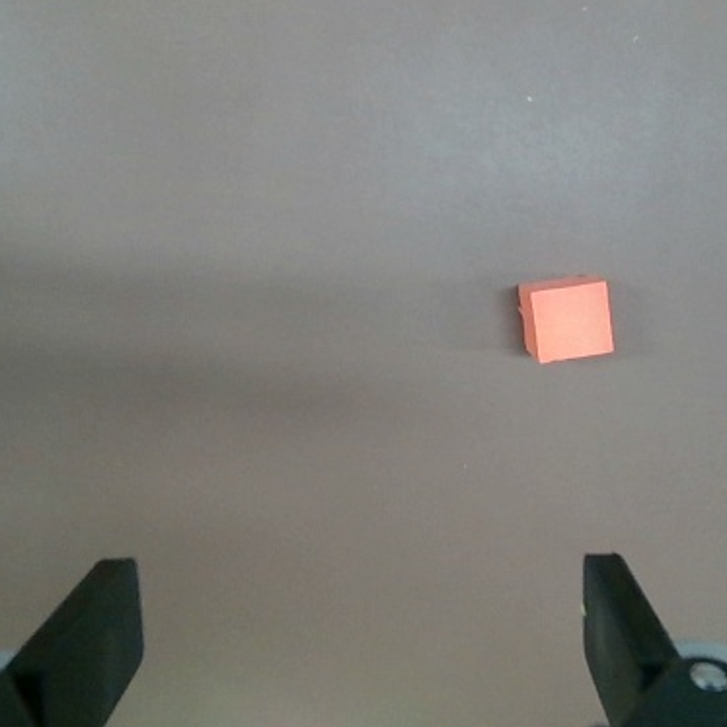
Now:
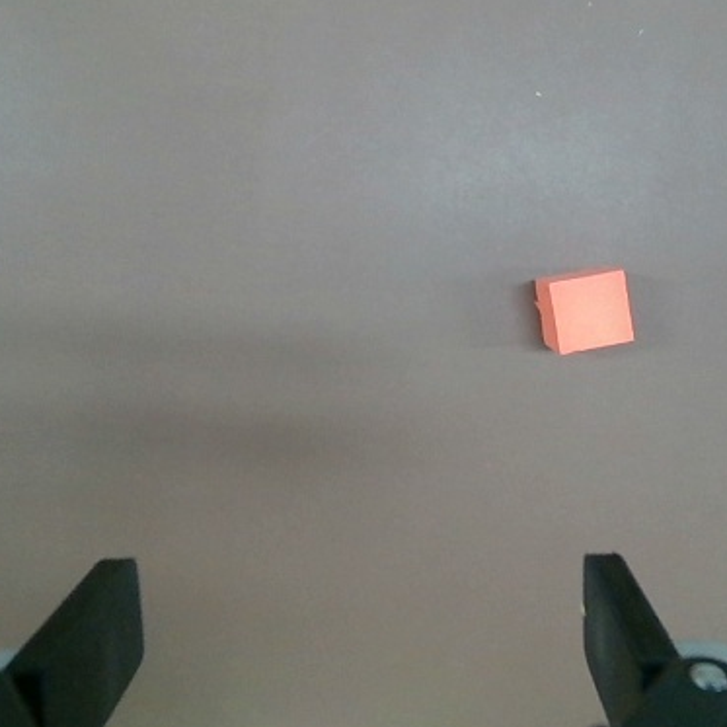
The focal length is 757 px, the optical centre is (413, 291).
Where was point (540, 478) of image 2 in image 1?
[517, 480]
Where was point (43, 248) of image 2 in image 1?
[30, 238]
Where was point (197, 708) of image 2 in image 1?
[176, 688]
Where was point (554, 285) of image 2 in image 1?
[536, 294]
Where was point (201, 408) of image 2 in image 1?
[184, 401]
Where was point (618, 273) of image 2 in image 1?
[601, 285]
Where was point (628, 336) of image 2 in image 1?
[608, 347]
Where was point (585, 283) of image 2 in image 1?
[567, 293]
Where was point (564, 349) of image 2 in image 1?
[544, 358]
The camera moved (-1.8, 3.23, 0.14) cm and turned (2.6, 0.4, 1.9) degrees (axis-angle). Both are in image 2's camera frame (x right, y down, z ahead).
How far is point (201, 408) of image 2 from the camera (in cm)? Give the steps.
Match in image 1: (184, 401)
Lens distortion: small
Without the rotation = (184, 401) rotated by (-2.6, -0.4, -1.9) degrees = (181, 444)
Parallax in y = 444 − 408 = 36 px
Pixels from centre = 444 − 291 = 153 px
Depth = (focal length × move down − pixels from centre × move ahead) ÷ parallax = (757 × 3.23 − 153 × 0.14) ÷ 36 = (2445.11 − 21.42) ÷ 36 = 2423.69 ÷ 36 = 67.3 cm
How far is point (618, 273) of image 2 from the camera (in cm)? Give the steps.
Match in image 1: (601, 285)
Lens distortion: small
Without the rotation = (601, 285) rotated by (-2.6, -0.4, -1.9) degrees = (596, 313)
Parallax in y = 313 − 273 = 40 px
Pixels from centre = 313 − 291 = 22 px
Depth = (focal length × move down − pixels from centre × move ahead) ÷ parallax = (757 × 3.23 − 22 × 0.14) ÷ 40 = (2445.11 − 3.08) ÷ 40 = 2442.03 ÷ 40 = 61.1 cm
